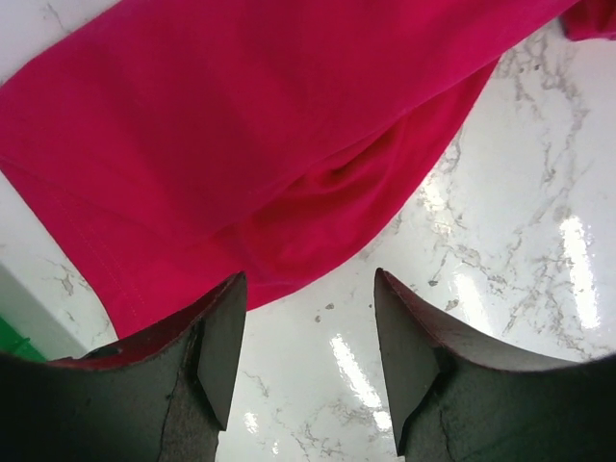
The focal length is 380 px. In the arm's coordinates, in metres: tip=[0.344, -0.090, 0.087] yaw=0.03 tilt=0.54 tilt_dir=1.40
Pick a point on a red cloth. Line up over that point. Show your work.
Red cloth: pixel (193, 141)
Going straight down, the gripper lands at: (296, 226)
Offset right in the picture ≈ -0.049 m
Offset up in the picture ≈ 0.048 m
Picture right, in the arm's axes = (cos(yaw), sin(yaw)) = (cos(0.03), sin(0.03)) = (1.000, 0.030)
Picture up, in the arm's axes = (-sin(yaw), cos(yaw)) = (-0.030, 1.000)
Move = offset right * picture right + offset up * picture up = -0.049 * (1.000, 0.030) + 0.048 * (-0.030, 1.000) = (-0.050, 0.047) m
New position = tip + move = (0.344, -0.090) + (-0.050, 0.047) = (0.294, -0.043) m
Distance to move = sqrt((-0.050)^2 + 0.047^2) = 0.069 m
Already lined up (within 0.02 m)? 0.069 >= 0.02, so no
